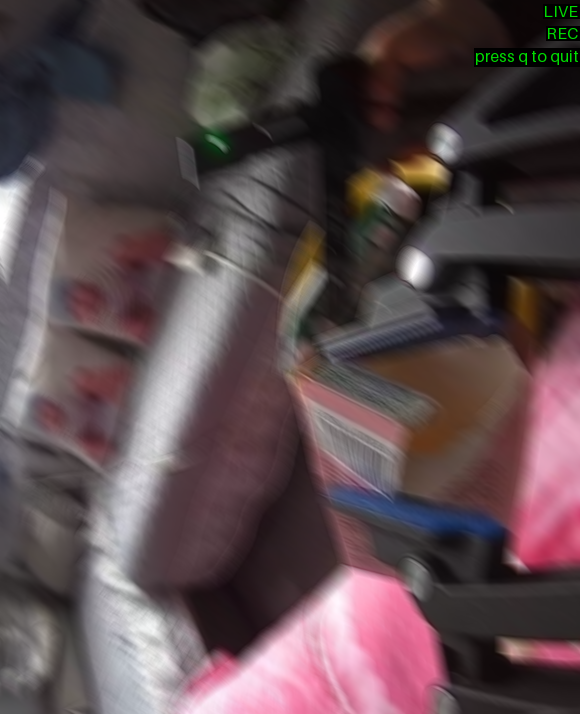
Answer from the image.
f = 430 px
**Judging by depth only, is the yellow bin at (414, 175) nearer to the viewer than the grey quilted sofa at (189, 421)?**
Yep

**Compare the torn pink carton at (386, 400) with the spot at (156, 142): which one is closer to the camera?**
The torn pink carton at (386, 400)

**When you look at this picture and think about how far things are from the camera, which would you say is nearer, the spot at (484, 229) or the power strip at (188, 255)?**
The spot at (484, 229)

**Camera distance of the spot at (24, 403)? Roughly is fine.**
117 cm

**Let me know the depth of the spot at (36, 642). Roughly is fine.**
124 cm

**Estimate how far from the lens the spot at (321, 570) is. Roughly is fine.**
104 cm

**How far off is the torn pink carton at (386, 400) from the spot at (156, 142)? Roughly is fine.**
127 cm

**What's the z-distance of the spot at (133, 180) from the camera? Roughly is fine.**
114 cm

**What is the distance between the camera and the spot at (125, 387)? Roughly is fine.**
115 cm

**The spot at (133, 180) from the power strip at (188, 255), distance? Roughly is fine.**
43 cm

